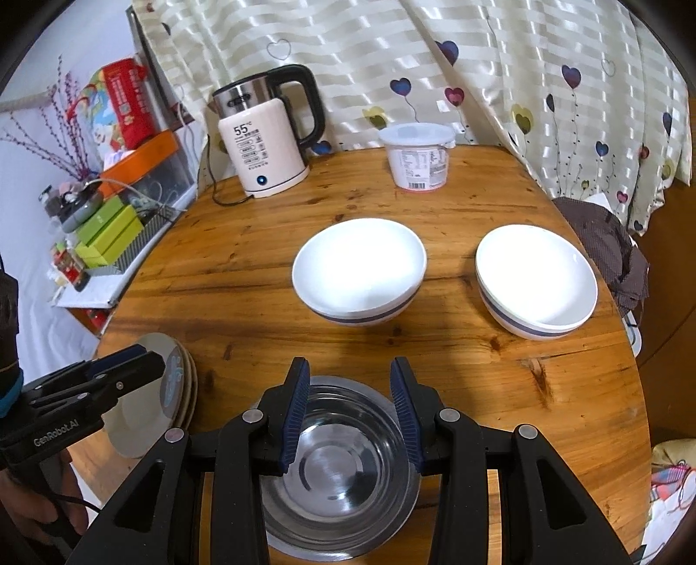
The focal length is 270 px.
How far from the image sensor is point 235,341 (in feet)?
0.871

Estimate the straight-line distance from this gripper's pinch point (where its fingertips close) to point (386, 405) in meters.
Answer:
0.049

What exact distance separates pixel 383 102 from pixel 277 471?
2.152ft

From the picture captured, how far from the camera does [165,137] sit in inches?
20.97

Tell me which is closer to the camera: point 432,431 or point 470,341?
point 432,431

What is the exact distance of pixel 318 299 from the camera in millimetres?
221

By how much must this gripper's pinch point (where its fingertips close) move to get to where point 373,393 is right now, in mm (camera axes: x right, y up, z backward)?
(16, -27, -35)

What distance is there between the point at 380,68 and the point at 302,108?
0.203 m

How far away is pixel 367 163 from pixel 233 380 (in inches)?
17.73

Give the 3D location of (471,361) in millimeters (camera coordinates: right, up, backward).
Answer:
(102, -55, -200)

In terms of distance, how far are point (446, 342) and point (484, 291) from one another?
2.39 inches

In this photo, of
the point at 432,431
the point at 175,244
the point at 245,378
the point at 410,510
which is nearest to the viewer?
the point at 432,431

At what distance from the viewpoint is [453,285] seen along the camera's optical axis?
253mm

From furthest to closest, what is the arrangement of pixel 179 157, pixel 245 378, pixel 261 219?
pixel 179 157 → pixel 261 219 → pixel 245 378

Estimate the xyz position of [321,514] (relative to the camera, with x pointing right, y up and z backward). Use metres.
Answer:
(-0.019, -0.158, -0.144)

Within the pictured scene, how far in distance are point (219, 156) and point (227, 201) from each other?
0.232 meters

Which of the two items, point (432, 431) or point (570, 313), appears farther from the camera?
point (570, 313)

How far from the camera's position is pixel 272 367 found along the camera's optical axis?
0.776 ft

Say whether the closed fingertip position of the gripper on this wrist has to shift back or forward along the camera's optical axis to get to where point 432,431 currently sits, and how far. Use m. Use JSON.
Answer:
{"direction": "back", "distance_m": 0.057}

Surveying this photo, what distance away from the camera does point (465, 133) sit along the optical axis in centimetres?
51.1

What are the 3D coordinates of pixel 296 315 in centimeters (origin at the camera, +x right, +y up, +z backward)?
(-5.2, -2.1, -27.0)

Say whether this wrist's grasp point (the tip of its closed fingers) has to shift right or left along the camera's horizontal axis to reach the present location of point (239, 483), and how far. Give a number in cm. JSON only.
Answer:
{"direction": "left", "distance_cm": 2.8}

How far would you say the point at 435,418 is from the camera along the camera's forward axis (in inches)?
3.00

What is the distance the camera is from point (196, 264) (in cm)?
38.0

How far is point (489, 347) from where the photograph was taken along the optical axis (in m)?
0.203

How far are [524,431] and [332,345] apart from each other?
0.190m
